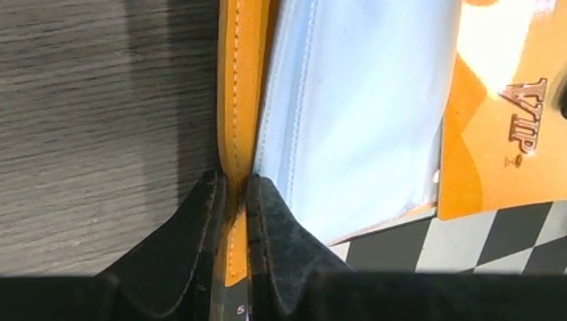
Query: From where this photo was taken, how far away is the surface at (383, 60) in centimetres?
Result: 14.6 cm
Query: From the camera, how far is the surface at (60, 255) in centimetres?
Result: 16.5 cm
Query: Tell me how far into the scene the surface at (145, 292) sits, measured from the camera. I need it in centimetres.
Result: 7.4 cm
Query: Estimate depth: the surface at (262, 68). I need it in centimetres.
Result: 13.1 cm
